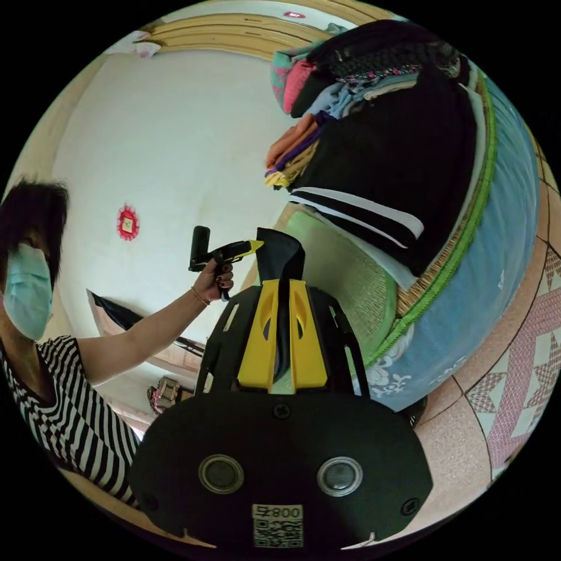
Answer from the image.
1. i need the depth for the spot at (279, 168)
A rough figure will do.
I'd estimate 0.69 m.
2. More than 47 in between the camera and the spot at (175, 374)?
Yes
